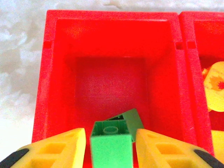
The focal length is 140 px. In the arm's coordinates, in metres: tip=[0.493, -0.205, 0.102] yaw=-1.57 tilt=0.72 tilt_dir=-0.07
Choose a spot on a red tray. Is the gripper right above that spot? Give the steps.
Red tray: at (52, 88)
Spot straight below the gripper: (110, 135)
Error right in the image ≈ -0.047 m
Error up in the image ≈ 0.035 m
Image right, in the arm's axes = (cos(yaw), sin(yaw)) = (cos(-1.57), sin(-1.57)) = (0.001, -1.000)
Image up, in the arm's axes = (-sin(yaw), cos(yaw)) = (1.000, 0.001)
Move = error right · image right + error up · image up = -0.047 · (0.001, -1.000) + 0.035 · (1.000, 0.001) = (0.035, 0.047) m
Target = tip + move = (0.493, -0.205) + (0.035, 0.047) = (0.528, -0.158) m
Length of the move = √(0.035² + 0.047²) = 0.059 m
Lined up (within 0.02 m)? 0.059 ≥ 0.02, so no
